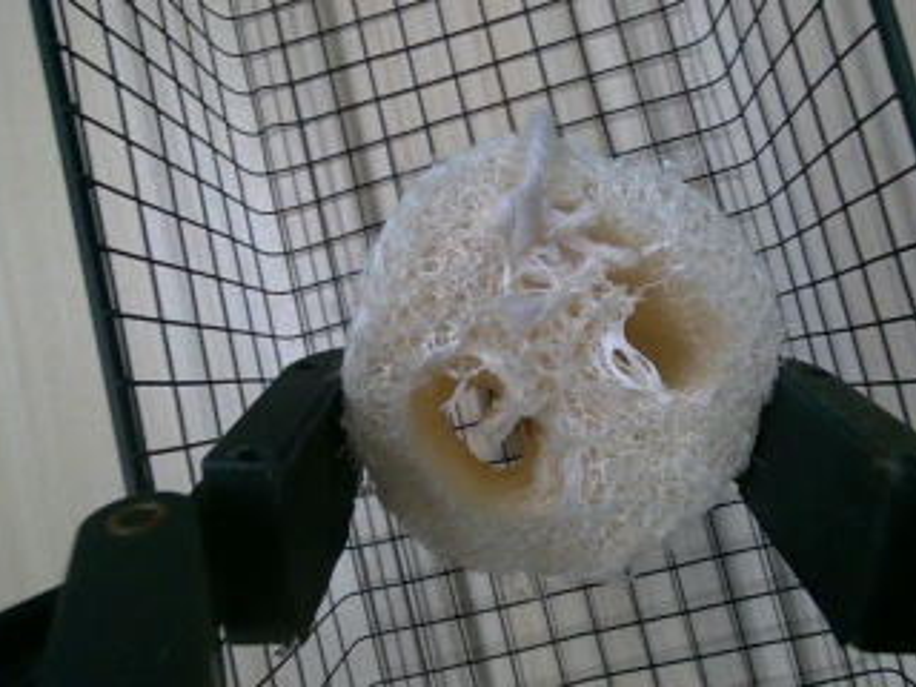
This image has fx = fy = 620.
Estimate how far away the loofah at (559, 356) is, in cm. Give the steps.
Real size ≈ 5.0 cm
Endpoints: (466, 563), (645, 166)
Apparent size = √((645 − 466)² + (563 − 166)²) = 435 px
Distance = focal length × real size ÷ apparent size = 620 × 5.0 ÷ 435 = 7.1 cm
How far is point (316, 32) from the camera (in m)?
0.20
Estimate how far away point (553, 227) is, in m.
0.07
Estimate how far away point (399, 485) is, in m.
0.07
